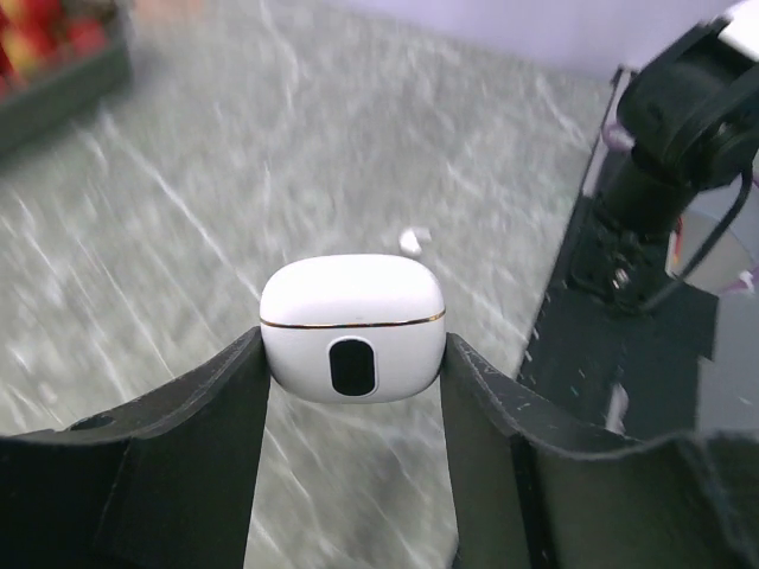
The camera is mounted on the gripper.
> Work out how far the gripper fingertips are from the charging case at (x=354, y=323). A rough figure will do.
0.03 m
